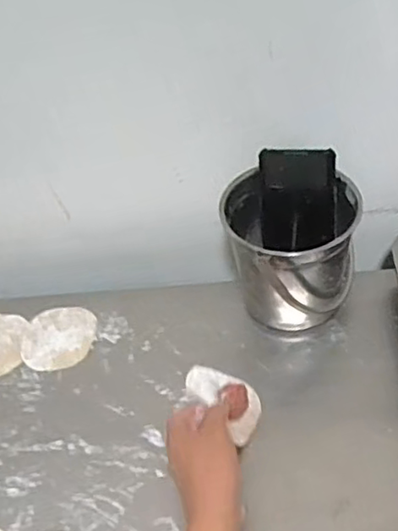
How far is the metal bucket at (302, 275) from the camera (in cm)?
65.6
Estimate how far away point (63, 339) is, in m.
0.691
